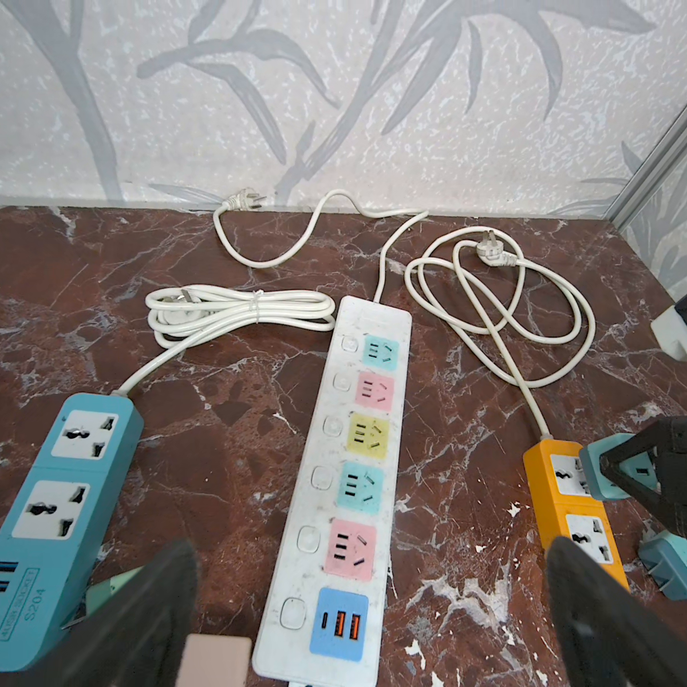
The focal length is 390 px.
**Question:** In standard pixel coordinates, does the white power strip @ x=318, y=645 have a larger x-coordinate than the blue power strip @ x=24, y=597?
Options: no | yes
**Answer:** yes

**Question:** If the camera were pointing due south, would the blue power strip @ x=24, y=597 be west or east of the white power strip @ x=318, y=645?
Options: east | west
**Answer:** east

